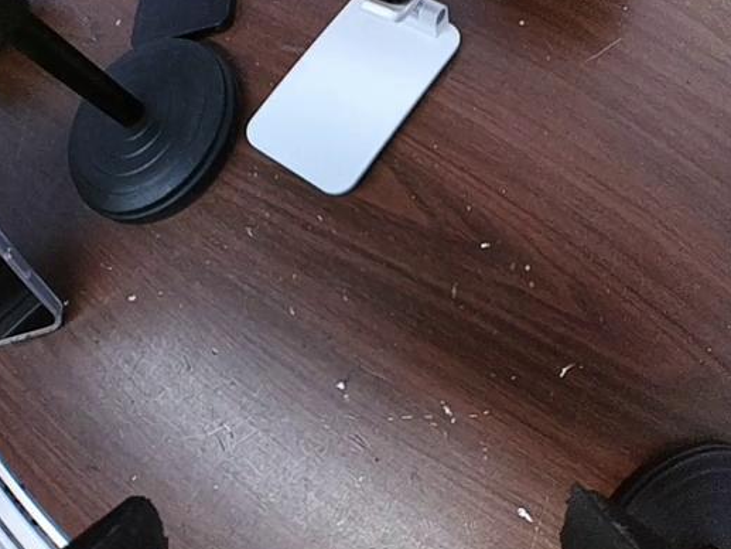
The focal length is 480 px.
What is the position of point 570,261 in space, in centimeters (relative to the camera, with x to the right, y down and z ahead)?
(9.3, -0.6, 20.5)

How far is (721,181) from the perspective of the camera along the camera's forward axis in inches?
7.75

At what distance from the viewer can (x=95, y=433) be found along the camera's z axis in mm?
230

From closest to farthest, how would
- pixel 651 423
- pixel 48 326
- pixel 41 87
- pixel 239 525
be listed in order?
pixel 651 423
pixel 239 525
pixel 48 326
pixel 41 87

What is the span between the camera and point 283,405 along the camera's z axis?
0.216 meters

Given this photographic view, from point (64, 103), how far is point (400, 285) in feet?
0.839

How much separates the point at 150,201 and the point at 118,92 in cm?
5.9

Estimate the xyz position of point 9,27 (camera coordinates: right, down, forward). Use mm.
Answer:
(-132, -92, 128)

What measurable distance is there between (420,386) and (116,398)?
0.161m

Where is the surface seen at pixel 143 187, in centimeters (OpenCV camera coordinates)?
(-11.5, -4.5, 22.8)

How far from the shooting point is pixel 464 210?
0.708 ft

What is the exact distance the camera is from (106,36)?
27.0 cm

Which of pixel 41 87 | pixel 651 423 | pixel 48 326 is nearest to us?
pixel 651 423

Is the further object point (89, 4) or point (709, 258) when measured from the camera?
point (89, 4)

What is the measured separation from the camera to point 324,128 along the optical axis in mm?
225

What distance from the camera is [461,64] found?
22.6cm

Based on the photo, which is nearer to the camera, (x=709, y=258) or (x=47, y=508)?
(x=709, y=258)

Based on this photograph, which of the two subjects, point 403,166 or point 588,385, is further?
point 403,166

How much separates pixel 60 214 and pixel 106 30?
135 mm

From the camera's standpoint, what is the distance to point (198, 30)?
24.8 centimetres

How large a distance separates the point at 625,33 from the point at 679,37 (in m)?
0.036

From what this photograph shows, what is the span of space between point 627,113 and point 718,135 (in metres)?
0.057

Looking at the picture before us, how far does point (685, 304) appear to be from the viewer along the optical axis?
0.193m
